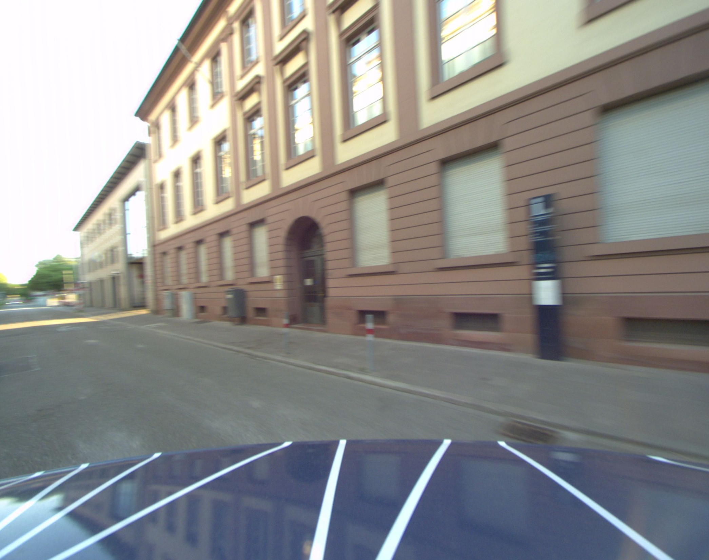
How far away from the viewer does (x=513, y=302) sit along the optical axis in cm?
583

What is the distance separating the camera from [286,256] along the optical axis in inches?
422

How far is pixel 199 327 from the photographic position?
43.5ft

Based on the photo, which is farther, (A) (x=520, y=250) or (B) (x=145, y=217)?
(B) (x=145, y=217)

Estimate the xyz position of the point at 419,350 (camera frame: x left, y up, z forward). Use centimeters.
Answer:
(-145, -159, 705)

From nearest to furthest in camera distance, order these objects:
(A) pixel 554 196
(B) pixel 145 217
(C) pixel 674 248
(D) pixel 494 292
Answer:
(C) pixel 674 248, (A) pixel 554 196, (D) pixel 494 292, (B) pixel 145 217

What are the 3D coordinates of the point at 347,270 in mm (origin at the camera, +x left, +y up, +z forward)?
(236, 269, 8616)

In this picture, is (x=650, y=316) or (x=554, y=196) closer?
(x=650, y=316)

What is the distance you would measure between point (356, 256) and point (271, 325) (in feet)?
15.1

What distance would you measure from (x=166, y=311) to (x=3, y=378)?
1185 cm

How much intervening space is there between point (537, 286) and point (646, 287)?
1352 millimetres

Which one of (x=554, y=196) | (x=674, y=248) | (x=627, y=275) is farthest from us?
(x=554, y=196)

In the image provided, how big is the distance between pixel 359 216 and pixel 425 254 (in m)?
2.41

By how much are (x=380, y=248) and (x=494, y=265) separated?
9.74 feet

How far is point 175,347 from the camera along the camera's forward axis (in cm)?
945

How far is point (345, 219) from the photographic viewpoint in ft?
28.0

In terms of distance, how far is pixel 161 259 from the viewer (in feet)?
63.4

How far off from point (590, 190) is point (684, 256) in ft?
4.87

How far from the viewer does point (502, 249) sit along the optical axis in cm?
617

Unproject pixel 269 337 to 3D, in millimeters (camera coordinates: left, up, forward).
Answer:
(2761, -1862, 9836)

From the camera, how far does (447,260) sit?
22.6 ft

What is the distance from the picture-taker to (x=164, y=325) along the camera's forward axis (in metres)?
15.2

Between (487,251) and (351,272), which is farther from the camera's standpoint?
(351,272)
